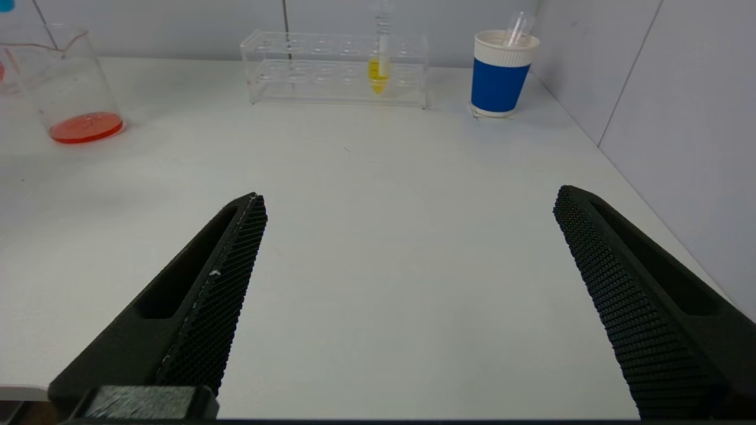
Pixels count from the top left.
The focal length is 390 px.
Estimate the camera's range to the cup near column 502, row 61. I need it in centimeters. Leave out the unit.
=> 45.0
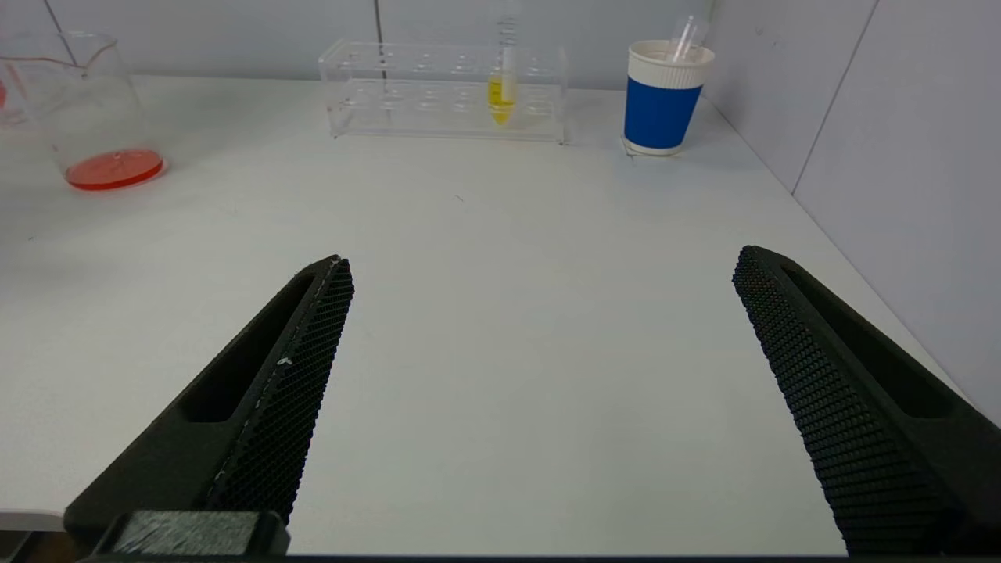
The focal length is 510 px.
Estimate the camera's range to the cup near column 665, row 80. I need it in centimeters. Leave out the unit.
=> 45.0
